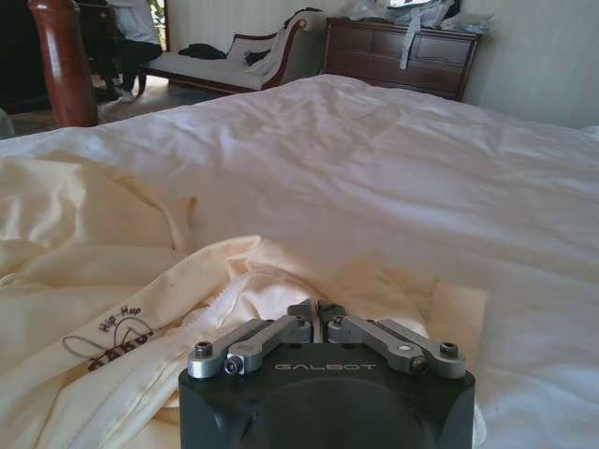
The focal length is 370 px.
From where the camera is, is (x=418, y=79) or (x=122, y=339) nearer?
(x=122, y=339)

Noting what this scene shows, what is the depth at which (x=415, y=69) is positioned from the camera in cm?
281.7

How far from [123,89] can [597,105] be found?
410.0 cm

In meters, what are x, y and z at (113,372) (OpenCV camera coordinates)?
(-0.117, 0.094, 0.236)

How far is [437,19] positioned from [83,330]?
123.78 inches

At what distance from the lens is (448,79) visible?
8.994ft

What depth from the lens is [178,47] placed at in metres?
4.262

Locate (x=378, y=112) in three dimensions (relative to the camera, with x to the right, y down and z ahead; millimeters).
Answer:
(256, -349, 1113)

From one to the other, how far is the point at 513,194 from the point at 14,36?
11.396ft

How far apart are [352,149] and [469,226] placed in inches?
12.84

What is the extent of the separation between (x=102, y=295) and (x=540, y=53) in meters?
3.540

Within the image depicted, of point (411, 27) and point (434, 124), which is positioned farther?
point (411, 27)

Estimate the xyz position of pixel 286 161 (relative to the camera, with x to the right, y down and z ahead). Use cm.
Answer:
(-1.4, -12.0, 66.8)

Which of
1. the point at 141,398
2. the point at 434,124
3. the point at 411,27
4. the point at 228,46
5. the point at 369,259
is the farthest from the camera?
the point at 228,46

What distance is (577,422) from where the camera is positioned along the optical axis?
0.873 feet

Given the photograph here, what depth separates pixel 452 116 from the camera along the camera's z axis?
1.239 m

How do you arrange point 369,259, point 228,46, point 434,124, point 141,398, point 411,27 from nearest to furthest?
point 141,398 < point 369,259 < point 434,124 < point 411,27 < point 228,46

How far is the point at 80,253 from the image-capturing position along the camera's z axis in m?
0.310

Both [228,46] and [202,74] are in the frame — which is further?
[228,46]

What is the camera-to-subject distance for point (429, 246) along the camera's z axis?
0.473m

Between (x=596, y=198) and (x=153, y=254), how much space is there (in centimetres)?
73.2

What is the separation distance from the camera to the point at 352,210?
54.3 centimetres

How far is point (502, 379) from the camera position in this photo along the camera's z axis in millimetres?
292
